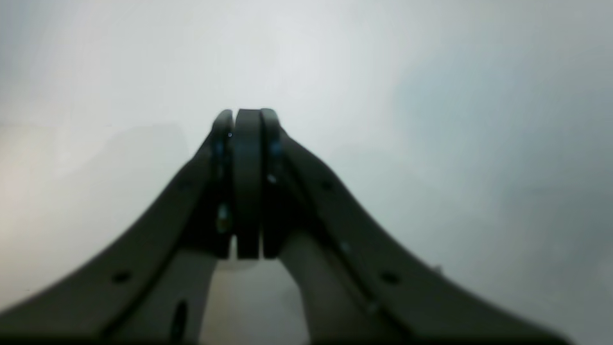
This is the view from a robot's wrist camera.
camera range to point (325,5) (centimeters) = 15.9
camera depth of point (309,96) (centimeters) = 16.7
camera range to point (364,232) (centimeters) = 7.1
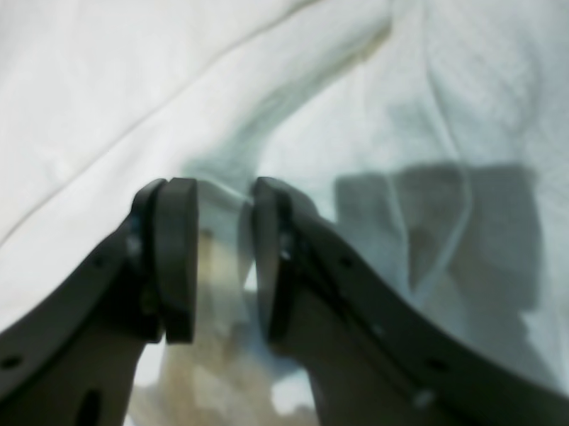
camera range to point (359,269) (centimeters) = 8.0
camera depth of point (397,320) (centimeters) = 6.7
camera range to point (35,325) (centimeters) = 6.1
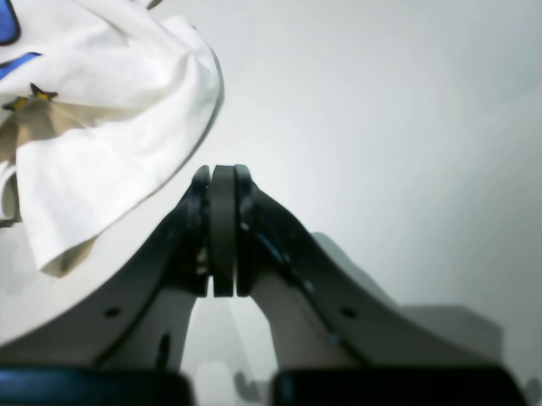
camera range to point (213,225) (centimeters) = 9.1
camera depth of point (26,145) (centimeters) = 23.5
camera range to point (489,223) (centimeters) = 18.5
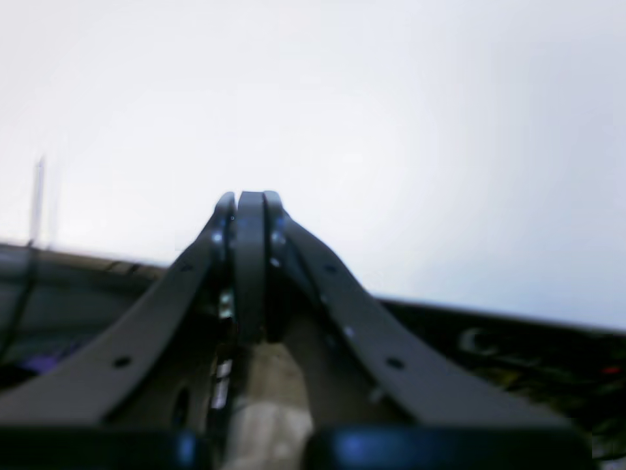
camera range to point (427,81) (centimeters) = 19.5
camera depth of point (272,96) (centimeters) = 19.4
camera range to point (132,181) (centimeters) = 18.8
